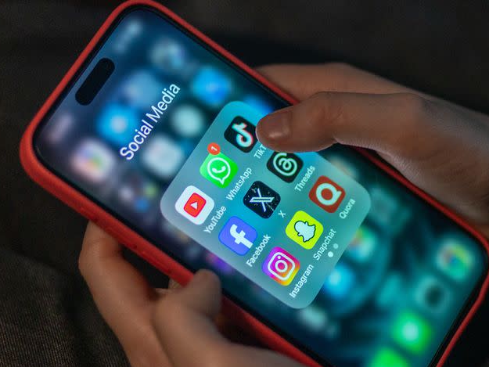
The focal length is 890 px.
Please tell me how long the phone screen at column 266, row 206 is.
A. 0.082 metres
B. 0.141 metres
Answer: B
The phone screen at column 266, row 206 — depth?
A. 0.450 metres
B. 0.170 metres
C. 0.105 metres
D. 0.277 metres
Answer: D
